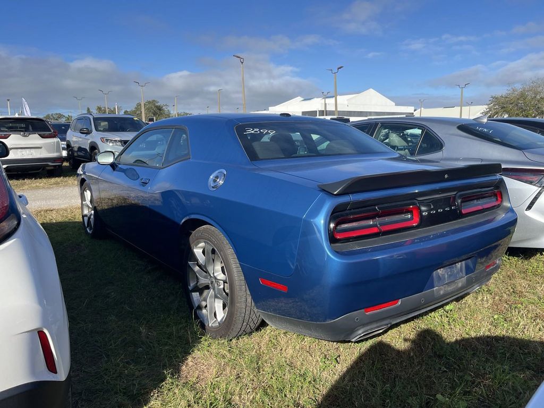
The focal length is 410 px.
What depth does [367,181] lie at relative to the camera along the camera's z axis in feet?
6.76

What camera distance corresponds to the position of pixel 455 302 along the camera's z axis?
10.6ft

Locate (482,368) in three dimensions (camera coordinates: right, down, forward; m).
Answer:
(1.24, 0.97, 2.42)

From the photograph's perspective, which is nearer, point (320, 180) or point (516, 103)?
point (320, 180)

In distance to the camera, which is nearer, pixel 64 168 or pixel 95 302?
pixel 95 302

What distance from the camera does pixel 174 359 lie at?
2557 millimetres

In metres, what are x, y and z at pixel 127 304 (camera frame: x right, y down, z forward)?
(-1.16, 0.81, 3.30)

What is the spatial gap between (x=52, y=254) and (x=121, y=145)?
964cm

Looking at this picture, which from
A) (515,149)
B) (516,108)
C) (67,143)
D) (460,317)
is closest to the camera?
(460,317)

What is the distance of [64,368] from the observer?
1601 millimetres

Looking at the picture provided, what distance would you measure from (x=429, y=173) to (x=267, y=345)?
4.77 ft

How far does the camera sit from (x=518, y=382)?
7.48ft

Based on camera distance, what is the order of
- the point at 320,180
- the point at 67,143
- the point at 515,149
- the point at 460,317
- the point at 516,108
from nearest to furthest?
the point at 320,180 < the point at 460,317 < the point at 515,149 < the point at 67,143 < the point at 516,108

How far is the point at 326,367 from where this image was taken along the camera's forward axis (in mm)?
2451

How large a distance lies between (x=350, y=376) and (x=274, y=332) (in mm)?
621

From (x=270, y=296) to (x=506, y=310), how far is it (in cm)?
199

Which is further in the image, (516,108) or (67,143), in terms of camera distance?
(516,108)

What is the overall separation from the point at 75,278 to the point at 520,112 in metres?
45.5

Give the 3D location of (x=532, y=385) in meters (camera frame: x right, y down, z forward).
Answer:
(1.43, 1.00, 2.26)

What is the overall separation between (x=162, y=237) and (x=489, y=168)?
7.90ft

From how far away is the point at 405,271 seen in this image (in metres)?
2.09

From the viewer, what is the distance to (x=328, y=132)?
3410mm

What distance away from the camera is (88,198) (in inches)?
202
